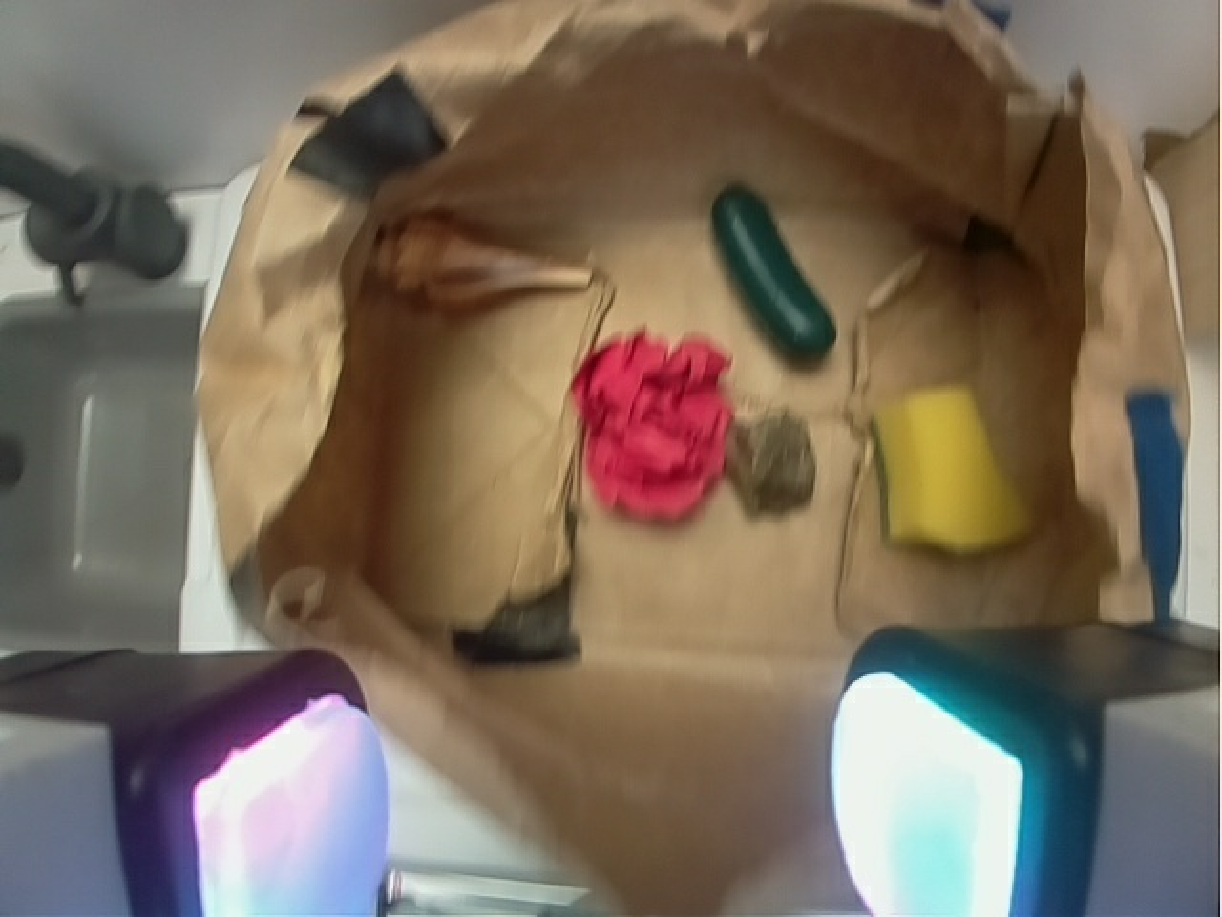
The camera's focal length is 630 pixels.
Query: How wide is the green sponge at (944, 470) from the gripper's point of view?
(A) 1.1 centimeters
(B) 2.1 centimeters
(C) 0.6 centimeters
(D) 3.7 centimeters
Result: (D) 3.7 centimeters
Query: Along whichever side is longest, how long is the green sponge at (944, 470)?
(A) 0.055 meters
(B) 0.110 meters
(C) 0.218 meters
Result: (A) 0.055 meters
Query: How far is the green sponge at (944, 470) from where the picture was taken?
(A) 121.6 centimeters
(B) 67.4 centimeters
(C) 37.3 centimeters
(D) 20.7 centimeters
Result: (D) 20.7 centimeters
